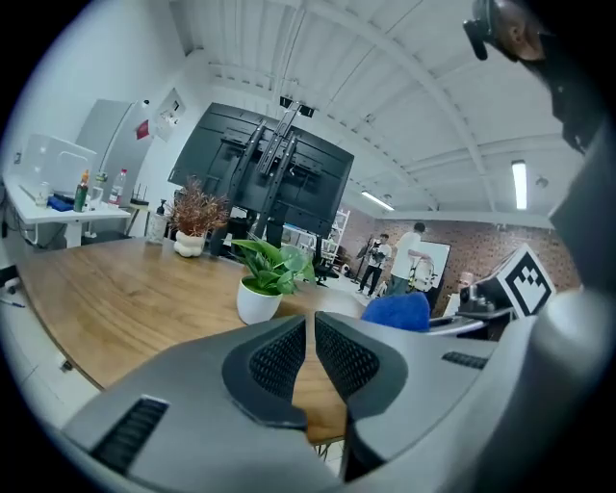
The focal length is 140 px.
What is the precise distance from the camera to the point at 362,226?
15.056 feet

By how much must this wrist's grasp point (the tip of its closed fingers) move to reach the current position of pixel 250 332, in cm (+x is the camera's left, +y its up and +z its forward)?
(4.3, 0.2, -3.5)

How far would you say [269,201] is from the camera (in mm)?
772

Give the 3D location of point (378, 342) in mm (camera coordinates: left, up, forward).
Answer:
(-33, -46, 58)

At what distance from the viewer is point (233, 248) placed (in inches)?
69.45

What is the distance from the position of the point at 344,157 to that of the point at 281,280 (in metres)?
1.102

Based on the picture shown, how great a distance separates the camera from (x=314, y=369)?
219mm

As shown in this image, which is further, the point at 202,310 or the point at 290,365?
the point at 202,310

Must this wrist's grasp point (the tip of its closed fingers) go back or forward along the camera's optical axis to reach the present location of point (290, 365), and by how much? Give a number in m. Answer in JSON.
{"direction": "back", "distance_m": 0.031}

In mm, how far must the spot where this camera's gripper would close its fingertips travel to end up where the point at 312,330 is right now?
286

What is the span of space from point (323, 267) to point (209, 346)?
2.685m

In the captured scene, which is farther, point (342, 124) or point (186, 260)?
point (342, 124)

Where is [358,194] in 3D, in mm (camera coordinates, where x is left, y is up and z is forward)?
(-1551, 1628, 4314)

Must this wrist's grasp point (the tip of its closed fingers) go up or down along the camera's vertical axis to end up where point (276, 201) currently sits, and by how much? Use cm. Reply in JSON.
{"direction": "up", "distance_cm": 33.4}

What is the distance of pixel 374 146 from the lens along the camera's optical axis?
2368 mm

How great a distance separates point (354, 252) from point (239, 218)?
3.747m

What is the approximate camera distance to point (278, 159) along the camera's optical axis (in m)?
0.798

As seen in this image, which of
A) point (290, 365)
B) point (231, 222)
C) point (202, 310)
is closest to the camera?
point (290, 365)

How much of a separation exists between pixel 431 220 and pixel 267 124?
4.452m

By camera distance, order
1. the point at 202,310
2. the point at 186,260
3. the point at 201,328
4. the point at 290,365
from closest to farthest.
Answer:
the point at 290,365 → the point at 201,328 → the point at 202,310 → the point at 186,260

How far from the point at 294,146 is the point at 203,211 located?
2.130 feet

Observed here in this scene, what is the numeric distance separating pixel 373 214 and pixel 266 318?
4.947 m

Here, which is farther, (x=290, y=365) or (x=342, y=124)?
(x=342, y=124)

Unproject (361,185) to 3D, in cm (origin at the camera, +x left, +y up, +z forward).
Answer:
(-153.7, 178.1, 398.0)

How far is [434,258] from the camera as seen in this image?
104.76 inches

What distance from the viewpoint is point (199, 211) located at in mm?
429

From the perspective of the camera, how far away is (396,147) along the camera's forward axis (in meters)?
2.179
